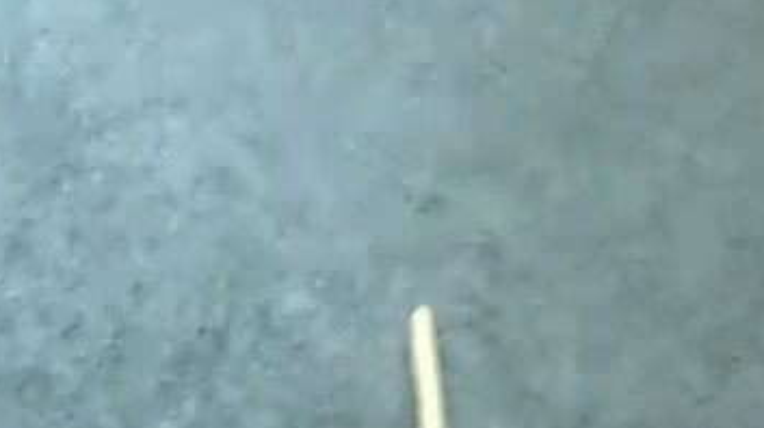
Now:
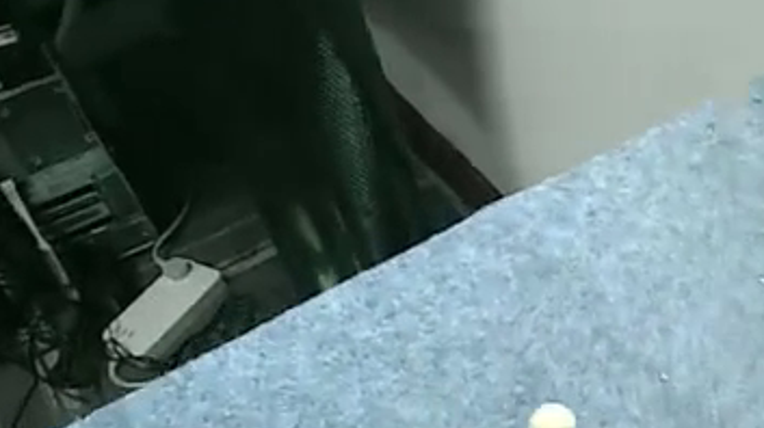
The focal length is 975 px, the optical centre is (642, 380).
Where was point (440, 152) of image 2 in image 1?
out of view
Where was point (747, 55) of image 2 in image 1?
out of view
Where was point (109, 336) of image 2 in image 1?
out of view
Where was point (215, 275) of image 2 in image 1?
out of view
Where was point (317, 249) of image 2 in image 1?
out of view
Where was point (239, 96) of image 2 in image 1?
out of view
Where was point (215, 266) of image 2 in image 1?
out of view
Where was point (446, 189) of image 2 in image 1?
out of view
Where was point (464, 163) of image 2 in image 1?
out of view
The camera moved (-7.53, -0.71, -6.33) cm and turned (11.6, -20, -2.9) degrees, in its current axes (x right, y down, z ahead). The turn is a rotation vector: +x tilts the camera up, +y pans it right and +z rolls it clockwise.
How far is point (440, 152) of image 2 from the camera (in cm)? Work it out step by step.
In image 1: out of view, so can't triangulate
Estimated depth ≈ 147.0 cm
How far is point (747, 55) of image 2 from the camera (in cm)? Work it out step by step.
In image 1: out of view, so can't triangulate
Estimated depth ≈ 83.5 cm
